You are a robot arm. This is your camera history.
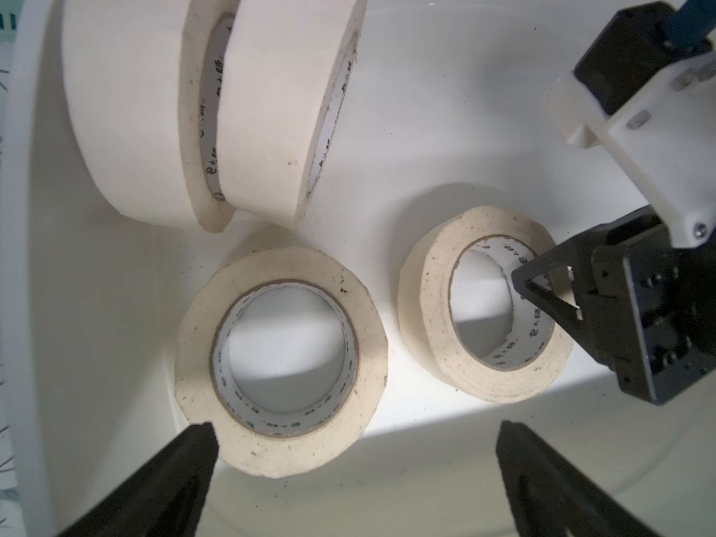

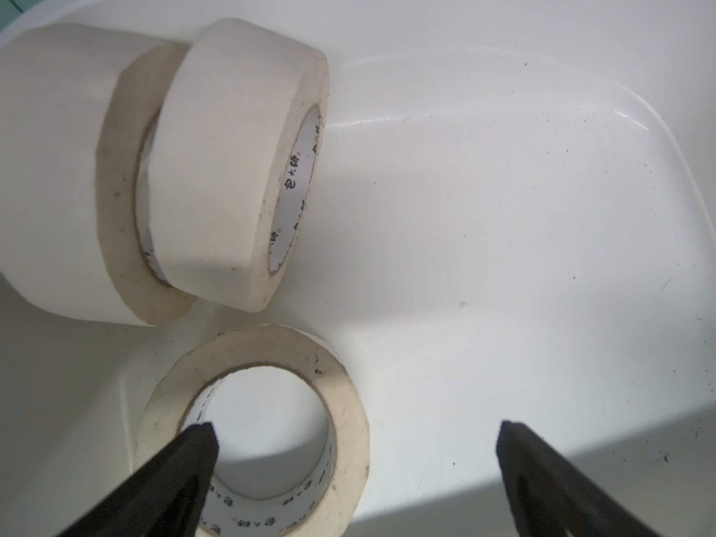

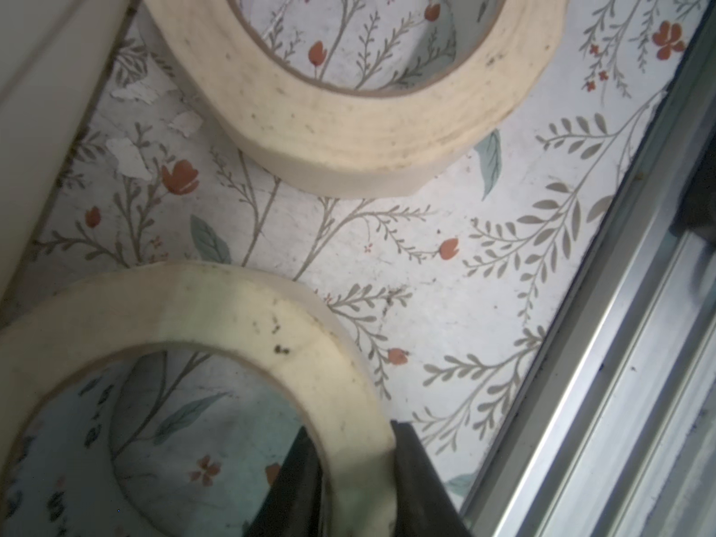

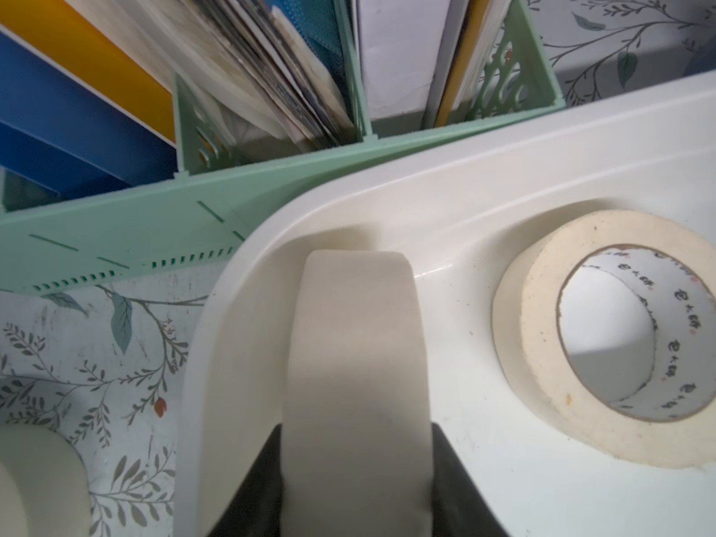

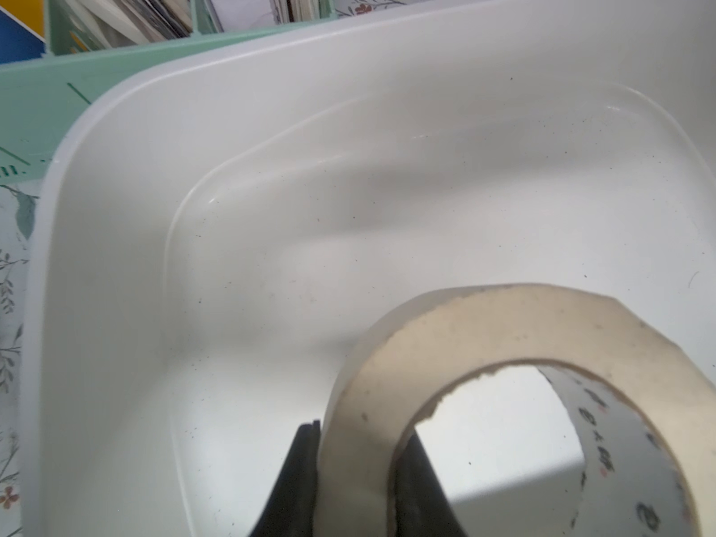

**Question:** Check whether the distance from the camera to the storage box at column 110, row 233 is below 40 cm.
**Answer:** Yes

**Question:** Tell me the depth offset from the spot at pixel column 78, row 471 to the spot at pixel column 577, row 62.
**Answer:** 9.0 cm

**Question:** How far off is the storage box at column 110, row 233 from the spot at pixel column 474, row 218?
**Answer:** 24.6 cm

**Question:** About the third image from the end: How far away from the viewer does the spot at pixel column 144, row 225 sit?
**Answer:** 10.7 cm

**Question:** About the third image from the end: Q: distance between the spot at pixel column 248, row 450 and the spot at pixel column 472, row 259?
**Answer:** 11.0 cm

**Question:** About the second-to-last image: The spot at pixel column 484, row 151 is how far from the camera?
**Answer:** 11.6 cm

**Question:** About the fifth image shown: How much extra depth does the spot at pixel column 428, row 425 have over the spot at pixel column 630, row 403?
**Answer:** 13.2 cm

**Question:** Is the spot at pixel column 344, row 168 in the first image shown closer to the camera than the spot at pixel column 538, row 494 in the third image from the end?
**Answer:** No

